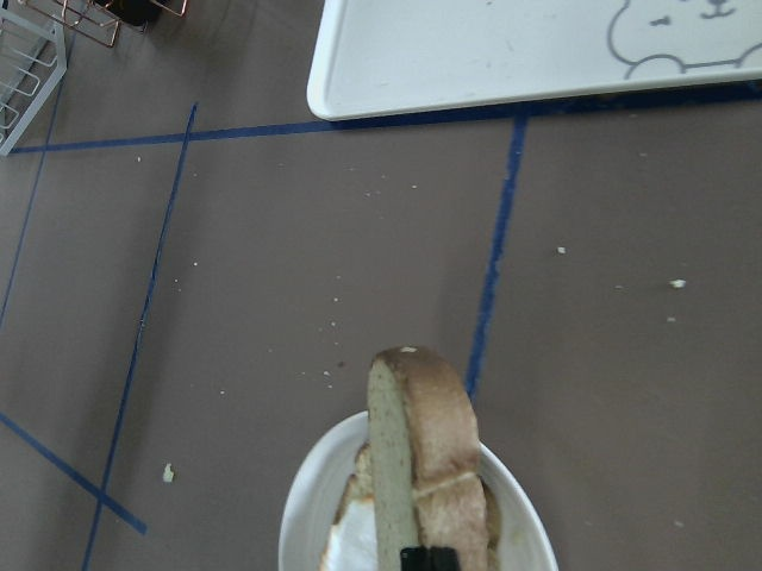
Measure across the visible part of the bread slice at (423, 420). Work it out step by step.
True size ~ 6.4 cm
Edge pixels: (418, 347), (433, 545)
Apparent size = sqrt((433 - 418)**2 + (545 - 347)**2) = 199 px
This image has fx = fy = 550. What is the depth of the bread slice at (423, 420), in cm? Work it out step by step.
Depth = focal length * true size / apparent size = 550 * 6.4 / 199 = 17.7 cm
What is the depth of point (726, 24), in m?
0.293
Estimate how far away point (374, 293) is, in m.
0.410
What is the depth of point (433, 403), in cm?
17.5
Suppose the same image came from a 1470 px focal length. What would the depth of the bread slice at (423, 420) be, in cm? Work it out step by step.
Depth = focal length * true size / apparent size = 1470 * 6.4 / 199 = 47.3 cm
